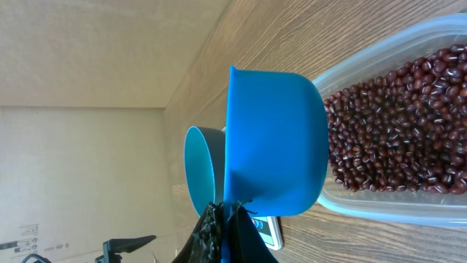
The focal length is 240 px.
<question>depth from camera for the blue scoop
No need to be exact.</question>
<answer>10 cm</answer>
<question>Length of the blue scoop? No need to be exact.</question>
<answer>7 cm</answer>
